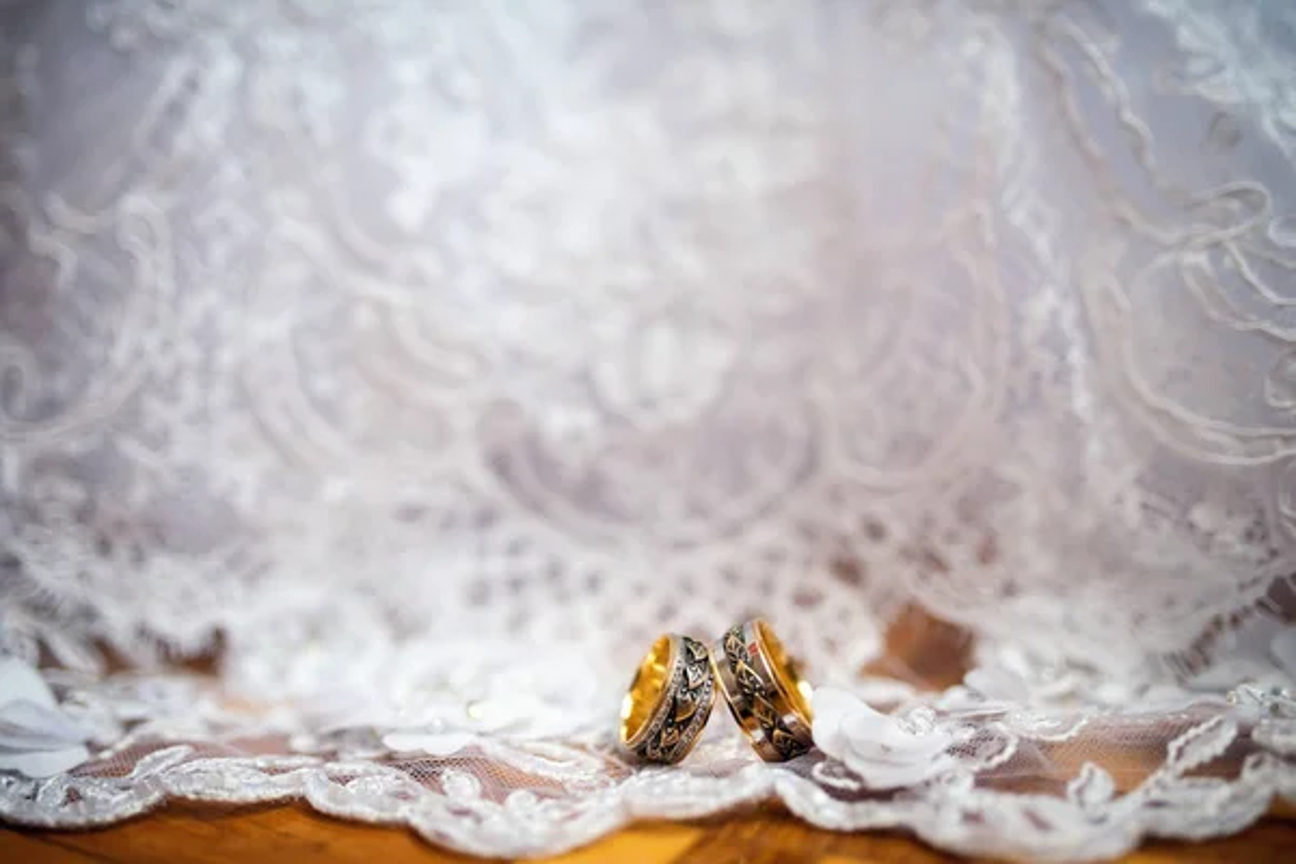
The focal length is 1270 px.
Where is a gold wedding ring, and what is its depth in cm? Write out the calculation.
Location: (763, 690)
Edge pixels: (735, 627), (793, 757)
Apparent size = sqrt((793 - 735)^2 + (757 - 627)^2) = 142 px
True size: about 2.2 cm
Depth = focal length * true size / apparent size = 1270 * 2.2 / 142 = 19.7 cm
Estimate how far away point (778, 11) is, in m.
0.281
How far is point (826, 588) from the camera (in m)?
0.267
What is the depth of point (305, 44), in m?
0.275
